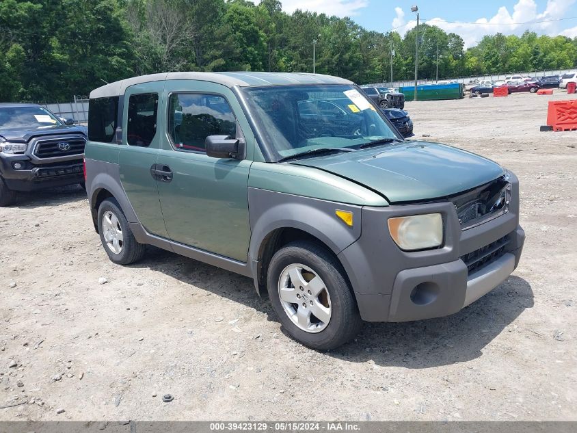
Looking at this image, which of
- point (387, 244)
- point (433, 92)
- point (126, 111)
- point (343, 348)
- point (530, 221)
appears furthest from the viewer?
point (433, 92)

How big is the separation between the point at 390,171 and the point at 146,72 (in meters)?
65.2

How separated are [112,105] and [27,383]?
2988 millimetres

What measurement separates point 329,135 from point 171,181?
146cm

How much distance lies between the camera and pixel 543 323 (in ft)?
12.9

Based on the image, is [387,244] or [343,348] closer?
[387,244]

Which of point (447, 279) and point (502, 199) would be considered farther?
point (502, 199)

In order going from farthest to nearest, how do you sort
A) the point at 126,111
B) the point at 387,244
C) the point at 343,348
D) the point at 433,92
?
the point at 433,92 > the point at 126,111 > the point at 343,348 > the point at 387,244

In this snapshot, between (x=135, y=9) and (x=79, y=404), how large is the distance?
76786mm

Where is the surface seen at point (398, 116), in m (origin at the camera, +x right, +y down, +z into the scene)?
(3.28, -2.99, 15.21)

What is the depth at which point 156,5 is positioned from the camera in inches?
2751

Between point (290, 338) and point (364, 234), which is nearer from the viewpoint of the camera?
point (364, 234)

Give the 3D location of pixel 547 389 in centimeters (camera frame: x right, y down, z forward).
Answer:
(158, 106, 310)

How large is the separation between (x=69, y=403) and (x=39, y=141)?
7.35 meters

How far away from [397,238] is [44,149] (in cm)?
818

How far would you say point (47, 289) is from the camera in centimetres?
526

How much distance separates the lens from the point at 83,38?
170 feet

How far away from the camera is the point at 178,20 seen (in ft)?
229

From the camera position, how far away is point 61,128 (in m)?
10.1

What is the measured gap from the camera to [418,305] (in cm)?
323

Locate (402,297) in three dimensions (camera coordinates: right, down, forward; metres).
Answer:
(0.71, 0.50, 3.18)

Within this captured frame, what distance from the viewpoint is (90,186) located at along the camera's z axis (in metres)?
5.79

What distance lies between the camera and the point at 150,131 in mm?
4847
